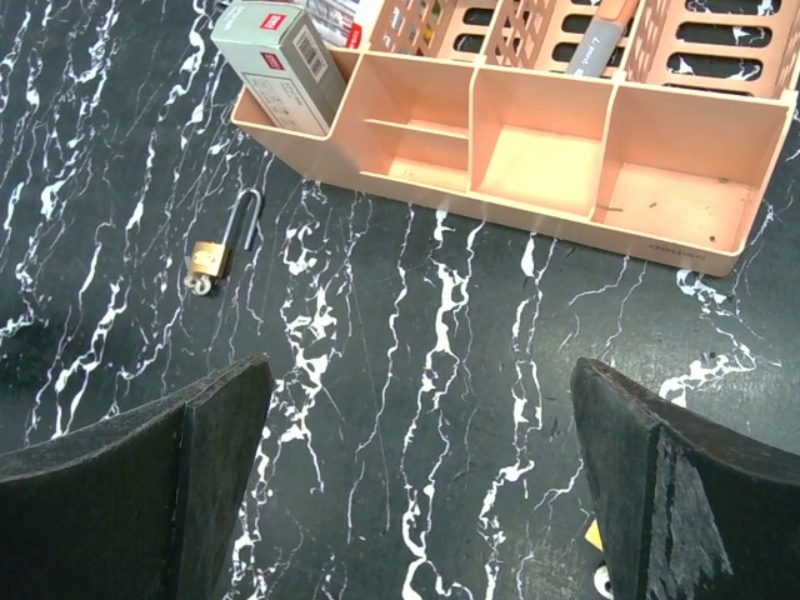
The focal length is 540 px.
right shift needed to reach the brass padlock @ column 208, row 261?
No.
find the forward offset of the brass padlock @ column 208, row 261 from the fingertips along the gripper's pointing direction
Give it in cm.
23.3 cm.
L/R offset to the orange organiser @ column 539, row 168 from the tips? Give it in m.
Right 0.071 m.
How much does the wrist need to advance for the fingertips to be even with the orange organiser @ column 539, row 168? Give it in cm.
21.0 cm.
